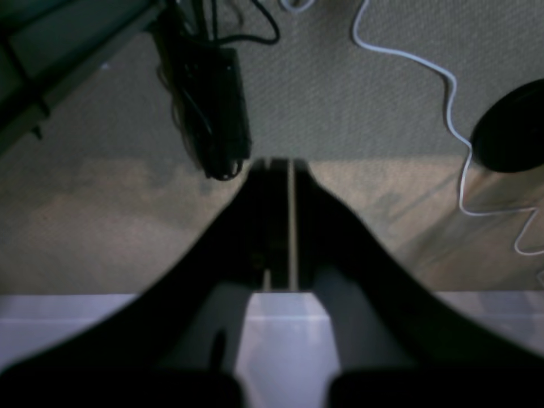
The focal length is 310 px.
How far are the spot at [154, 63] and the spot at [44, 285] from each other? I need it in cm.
87.7 centimetres.
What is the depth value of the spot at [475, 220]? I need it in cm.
81.6 centimetres.
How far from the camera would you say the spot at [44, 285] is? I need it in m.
1.035 metres.
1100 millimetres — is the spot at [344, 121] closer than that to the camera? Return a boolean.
True
